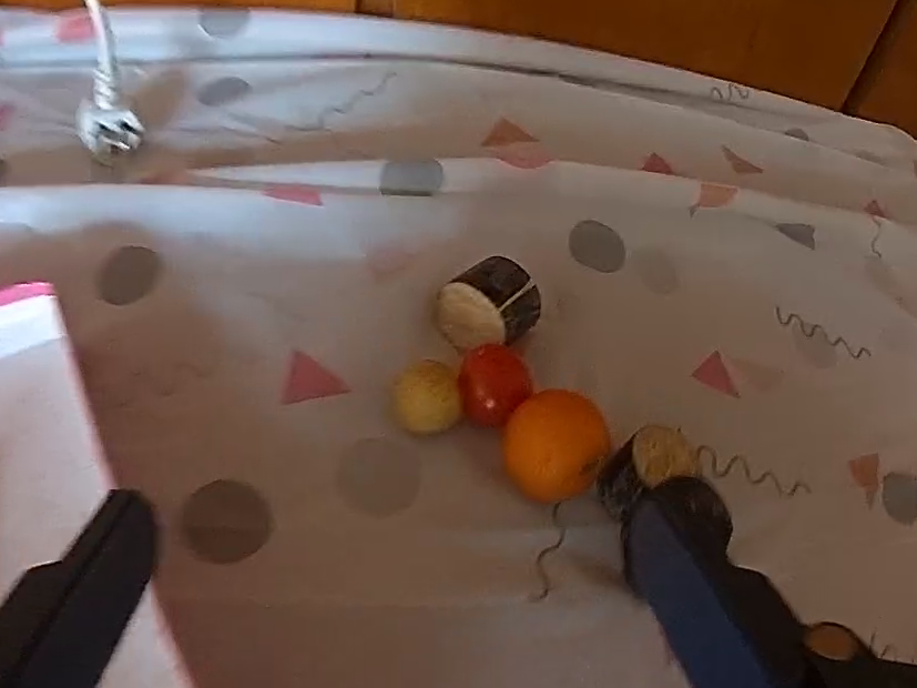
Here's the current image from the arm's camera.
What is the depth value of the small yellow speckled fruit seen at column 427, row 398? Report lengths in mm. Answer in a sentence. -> Seen from the camera, the small yellow speckled fruit seen at column 427, row 398 lies at a depth of 239 mm.
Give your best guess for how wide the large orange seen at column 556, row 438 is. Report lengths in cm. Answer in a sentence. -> The real-world width of the large orange seen at column 556, row 438 is close to 3.8 cm.
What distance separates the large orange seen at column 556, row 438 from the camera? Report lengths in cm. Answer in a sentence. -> The large orange seen at column 556, row 438 is at a depth of 22.1 cm.
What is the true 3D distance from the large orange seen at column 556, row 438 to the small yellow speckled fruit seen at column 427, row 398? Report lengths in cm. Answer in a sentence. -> The distance separating the large orange seen at column 556, row 438 and the small yellow speckled fruit seen at column 427, row 398 is roughly 4.8 cm.
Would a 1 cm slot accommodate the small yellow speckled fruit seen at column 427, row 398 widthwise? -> no
